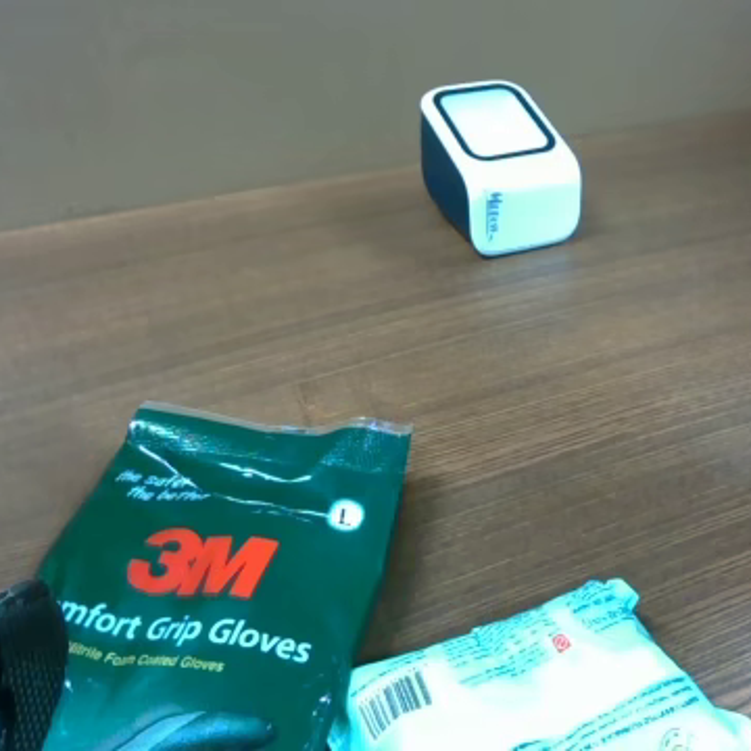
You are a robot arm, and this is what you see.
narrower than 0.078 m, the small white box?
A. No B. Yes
A. No
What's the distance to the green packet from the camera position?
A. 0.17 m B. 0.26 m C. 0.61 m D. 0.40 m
B. 0.26 m
